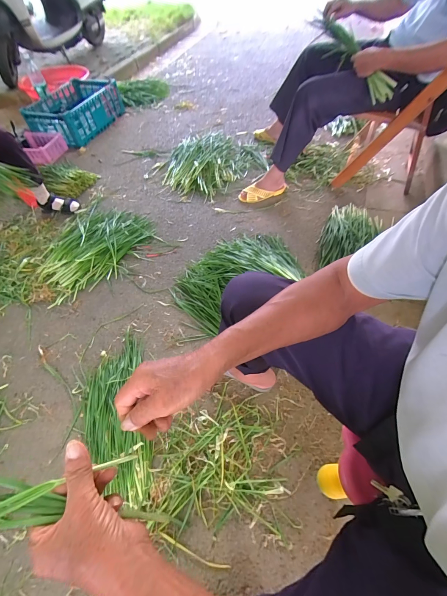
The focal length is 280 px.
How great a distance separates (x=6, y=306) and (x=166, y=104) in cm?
181.0

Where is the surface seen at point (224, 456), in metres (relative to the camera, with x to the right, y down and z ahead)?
(0.004, 0.420, 0.730)

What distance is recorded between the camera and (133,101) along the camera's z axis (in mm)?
2132

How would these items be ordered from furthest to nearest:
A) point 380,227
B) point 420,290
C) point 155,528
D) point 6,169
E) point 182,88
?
point 182,88
point 380,227
point 6,169
point 155,528
point 420,290

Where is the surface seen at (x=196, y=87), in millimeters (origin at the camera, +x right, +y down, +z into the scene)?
(-214, -1672, 2190)

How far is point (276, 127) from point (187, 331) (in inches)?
51.90

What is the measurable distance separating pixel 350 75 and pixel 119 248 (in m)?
1.116

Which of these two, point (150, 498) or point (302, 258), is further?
point (302, 258)

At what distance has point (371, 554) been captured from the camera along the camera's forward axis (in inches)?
13.36

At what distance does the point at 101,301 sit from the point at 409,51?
132.5cm

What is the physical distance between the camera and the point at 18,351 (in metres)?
0.979

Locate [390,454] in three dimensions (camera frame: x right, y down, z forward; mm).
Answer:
(239, 225, 394)

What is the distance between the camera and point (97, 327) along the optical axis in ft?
3.306

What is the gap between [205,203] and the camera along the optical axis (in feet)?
4.440

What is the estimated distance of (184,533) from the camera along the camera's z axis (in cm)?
65.4

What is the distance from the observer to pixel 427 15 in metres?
0.907

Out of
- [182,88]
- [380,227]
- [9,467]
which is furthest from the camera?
[182,88]

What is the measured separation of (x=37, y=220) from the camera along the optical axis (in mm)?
1385

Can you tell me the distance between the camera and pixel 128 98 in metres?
2.102

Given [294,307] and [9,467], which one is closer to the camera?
[294,307]

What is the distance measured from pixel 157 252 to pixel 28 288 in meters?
0.544

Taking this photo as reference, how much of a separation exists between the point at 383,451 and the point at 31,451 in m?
0.883

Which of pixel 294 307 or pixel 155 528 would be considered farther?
pixel 155 528
